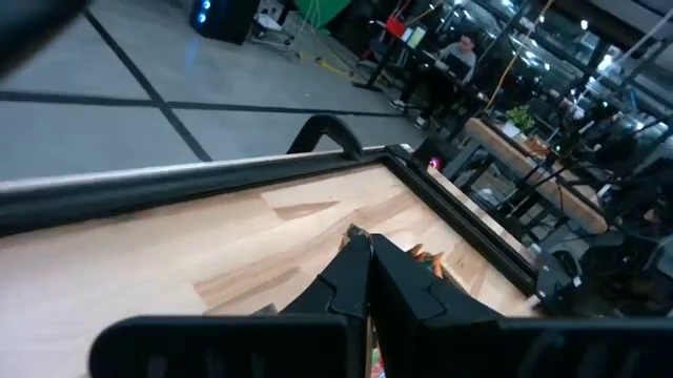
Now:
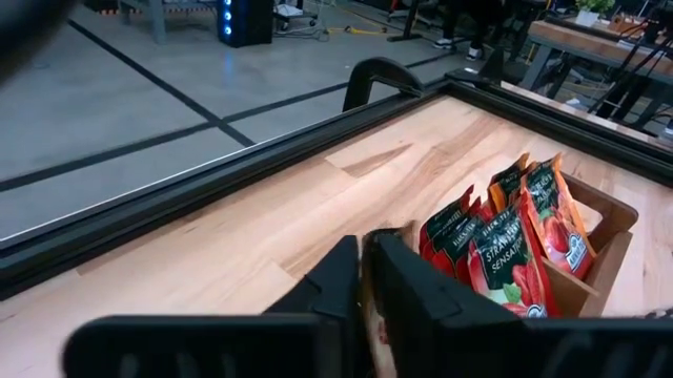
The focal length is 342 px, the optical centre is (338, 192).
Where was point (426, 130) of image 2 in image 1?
[355, 192]
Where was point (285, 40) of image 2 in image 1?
[256, 48]
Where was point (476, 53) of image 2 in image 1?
[423, 122]
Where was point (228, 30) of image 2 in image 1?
[202, 18]
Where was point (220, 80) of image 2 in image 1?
[177, 63]
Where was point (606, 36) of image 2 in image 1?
[520, 149]
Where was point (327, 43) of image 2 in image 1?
[296, 66]
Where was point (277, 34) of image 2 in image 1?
[250, 39]
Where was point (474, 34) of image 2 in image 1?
[426, 105]
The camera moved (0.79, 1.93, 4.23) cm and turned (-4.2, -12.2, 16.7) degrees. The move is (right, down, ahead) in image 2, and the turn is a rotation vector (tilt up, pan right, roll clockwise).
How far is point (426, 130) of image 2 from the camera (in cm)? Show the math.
Match in image 1: (355, 192)
Lens distortion: small
With the camera's turn undone = (355, 192) rotated by (4.2, 12.2, -16.7) degrees = (425, 151)
Disparity in y = 151 - 130 = 21 px
Pixels from centre = 151 - 192 = -41 px
Depth = (focal length × move down - pixels from centre × move ahead) / disparity = (342 × 1.93 - (-41) × 4.23) / 21 = (660.06 - (-173.43)) / 21 = 833.49 / 21 = 39.7 cm
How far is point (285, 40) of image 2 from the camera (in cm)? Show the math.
Match in image 1: (256, 48)
Lens distortion: small
With the camera's turn undone = (256, 48) rotated by (4.2, 12.2, -16.7) degrees = (287, 44)
Disparity in y = 44 - 40 = 4 px, too small to triangulate
Estimated depth ≈ 339.4 cm
